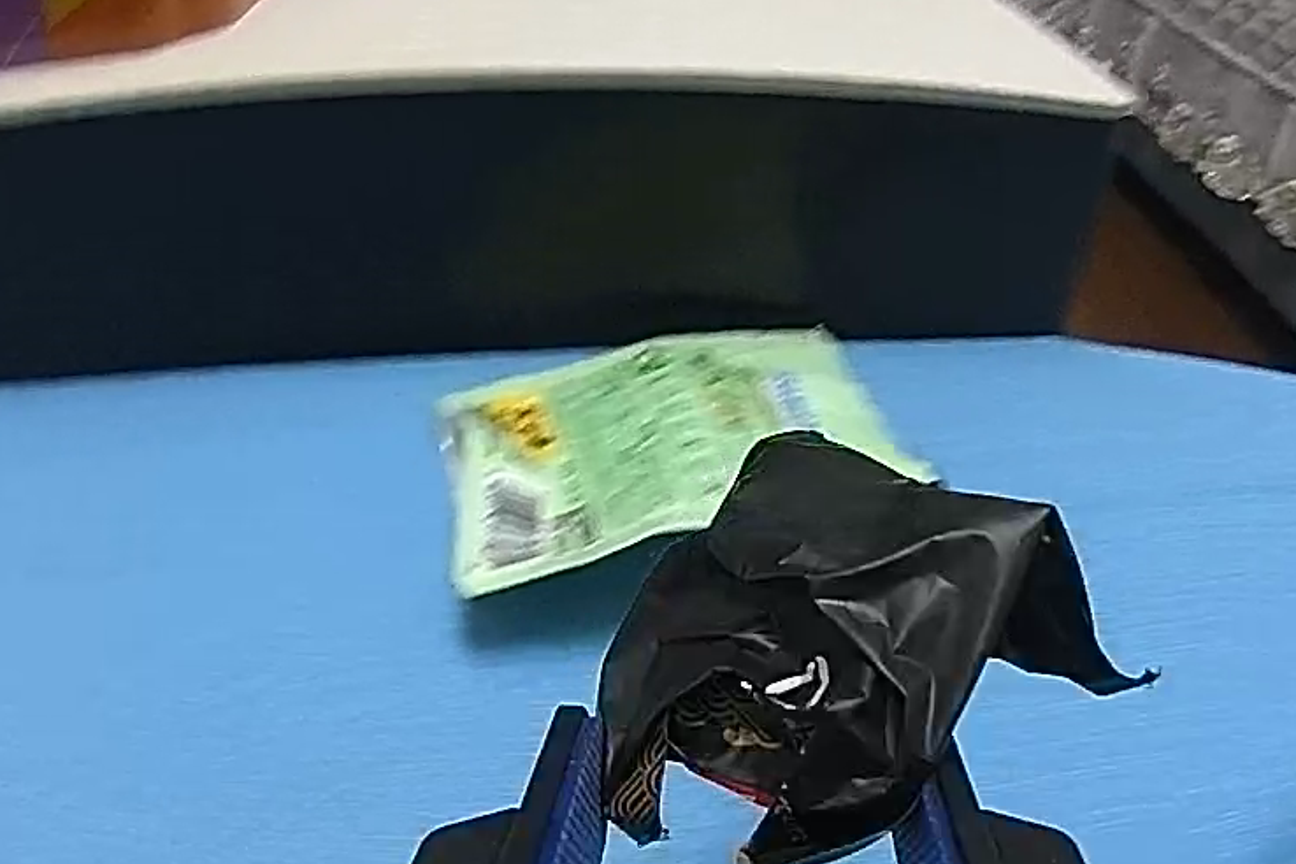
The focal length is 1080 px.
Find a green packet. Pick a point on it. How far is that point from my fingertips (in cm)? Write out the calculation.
Where the fingertips would meet: pixel (753, 748), depth ≈ 13.1 cm
Green packet: pixel (573, 466), depth ≈ 28.3 cm
Ahead = object depth − fingertip depth = 28.3 − 13.1 = 15.2 cm
Right of the fingertips ≈ -4.8 cm
Down from the fingertips ≈ -3.5 cm
Straight-line distance = √(ahead² + right² + down²) = √(15.2² + (-4.8)² + (-3.5)²) = 16.3 cm
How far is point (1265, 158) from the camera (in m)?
0.96
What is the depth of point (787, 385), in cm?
30.4
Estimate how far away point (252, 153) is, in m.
0.28
